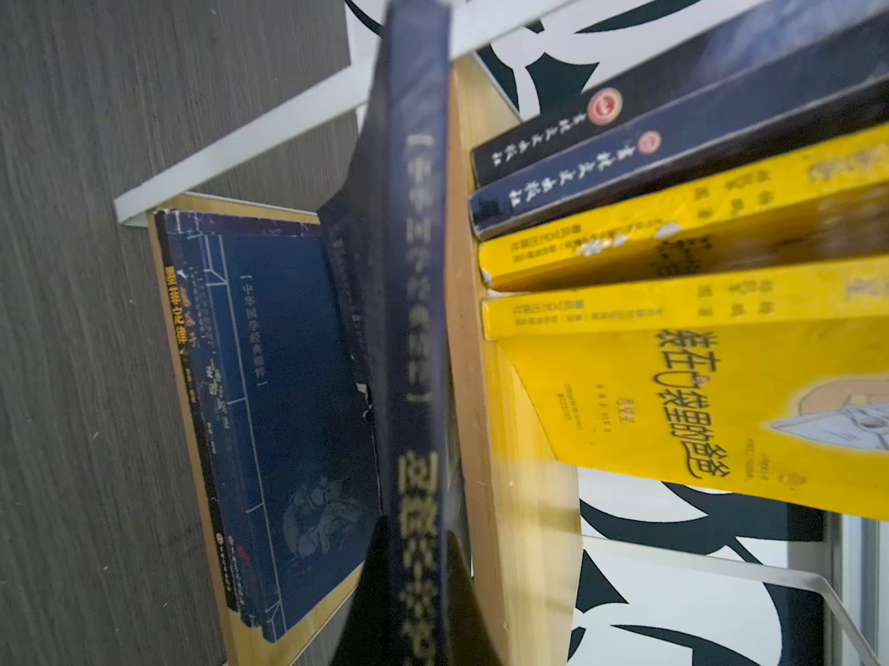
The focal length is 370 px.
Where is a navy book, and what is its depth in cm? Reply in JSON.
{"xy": [284, 405], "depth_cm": 18.7}
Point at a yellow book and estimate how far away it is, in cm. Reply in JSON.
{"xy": [798, 384], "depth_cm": 11.7}
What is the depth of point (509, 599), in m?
0.138
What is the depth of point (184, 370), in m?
0.198
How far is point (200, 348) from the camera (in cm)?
18.2
